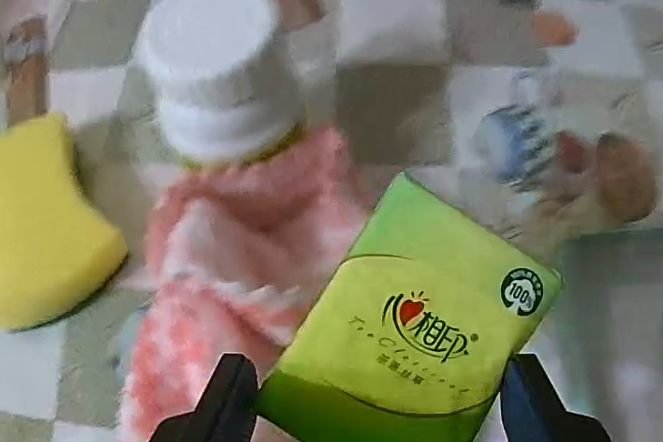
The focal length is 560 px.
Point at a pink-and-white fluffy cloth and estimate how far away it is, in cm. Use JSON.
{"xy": [242, 245], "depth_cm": 19.7}
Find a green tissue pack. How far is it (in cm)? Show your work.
Location: (388, 376)
Edges: (324, 290), (492, 398)
Apparent size = √((492 − 324)² + (398 − 290)²) = 200 px
Actual size ≈ 4.3 cm
Distance = focal length × actual size ÷ apparent size = 560 × 4.3 ÷ 200 = 12.0 cm
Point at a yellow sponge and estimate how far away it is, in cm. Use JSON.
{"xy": [45, 249], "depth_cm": 21.5}
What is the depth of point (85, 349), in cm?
22.7
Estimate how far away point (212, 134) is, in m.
0.195
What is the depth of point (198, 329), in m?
0.182
